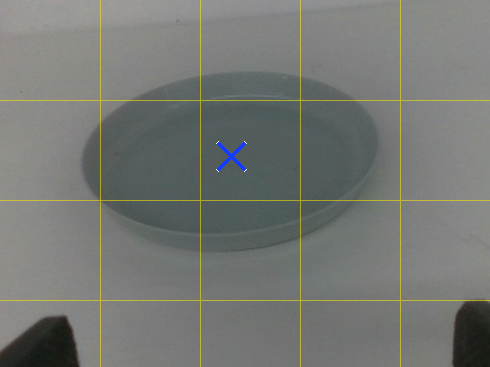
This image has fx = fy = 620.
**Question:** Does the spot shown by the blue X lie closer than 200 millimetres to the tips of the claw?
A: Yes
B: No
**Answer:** B

